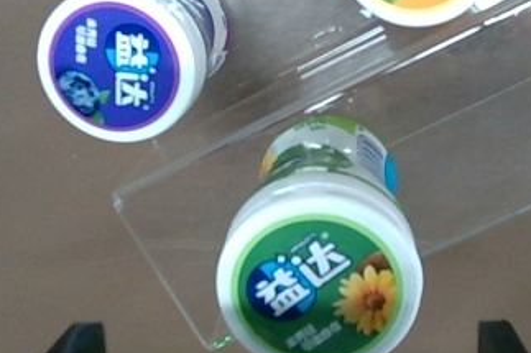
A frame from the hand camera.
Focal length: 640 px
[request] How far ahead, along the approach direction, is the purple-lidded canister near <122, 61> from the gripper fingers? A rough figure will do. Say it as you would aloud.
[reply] Seven centimetres
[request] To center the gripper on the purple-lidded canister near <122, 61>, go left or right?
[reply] Left
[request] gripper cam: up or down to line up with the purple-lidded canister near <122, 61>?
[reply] Up
